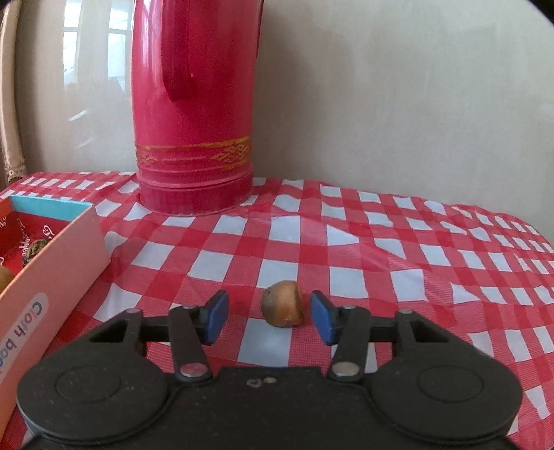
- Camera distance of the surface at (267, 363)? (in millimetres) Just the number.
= 137
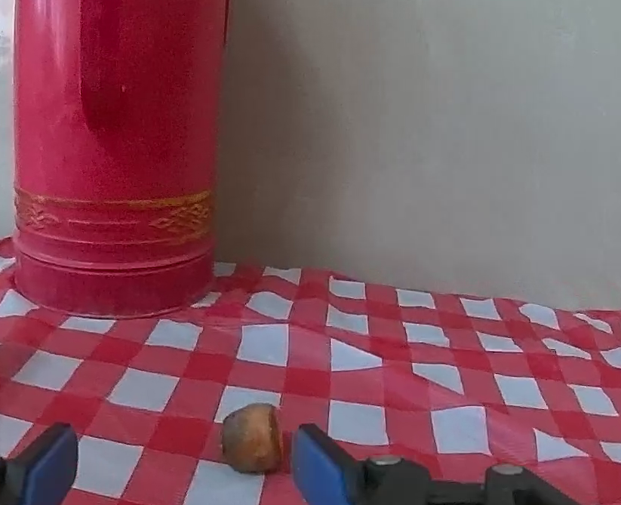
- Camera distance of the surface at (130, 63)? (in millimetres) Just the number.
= 295
